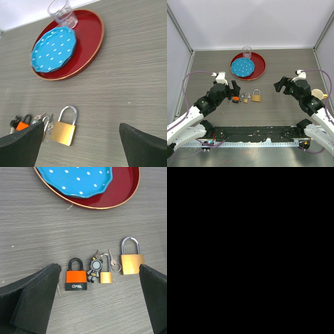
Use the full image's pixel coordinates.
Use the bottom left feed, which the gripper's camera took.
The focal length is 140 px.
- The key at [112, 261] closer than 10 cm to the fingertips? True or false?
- False
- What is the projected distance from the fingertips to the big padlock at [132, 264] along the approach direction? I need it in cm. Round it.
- Approximately 11 cm.
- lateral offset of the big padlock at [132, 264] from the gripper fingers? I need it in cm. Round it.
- Probably 8 cm right.
